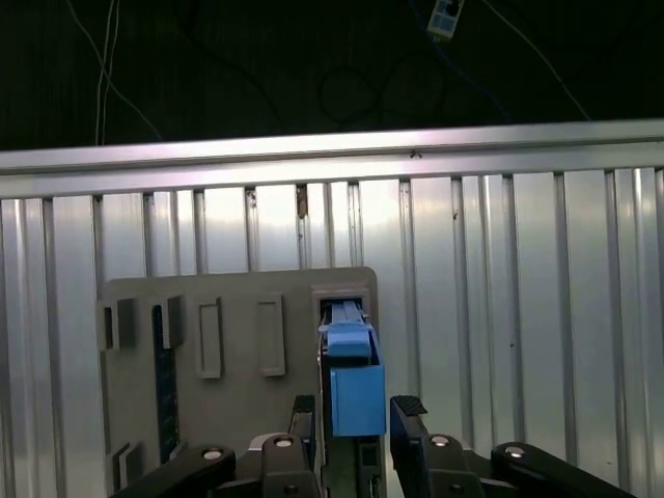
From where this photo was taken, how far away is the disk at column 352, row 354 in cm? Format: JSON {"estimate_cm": 16.1}
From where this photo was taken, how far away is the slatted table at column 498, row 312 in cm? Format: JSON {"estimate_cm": 31.8}
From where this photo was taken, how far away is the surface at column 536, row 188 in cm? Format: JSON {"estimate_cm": 31.8}
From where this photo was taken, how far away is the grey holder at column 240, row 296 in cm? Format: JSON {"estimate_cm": 30.8}
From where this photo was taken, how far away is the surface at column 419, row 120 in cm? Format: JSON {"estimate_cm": 115.8}
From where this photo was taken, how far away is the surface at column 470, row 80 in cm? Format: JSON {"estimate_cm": 115.3}
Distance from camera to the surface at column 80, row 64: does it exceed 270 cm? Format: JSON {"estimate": false}
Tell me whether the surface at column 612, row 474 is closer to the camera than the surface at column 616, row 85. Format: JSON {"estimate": true}
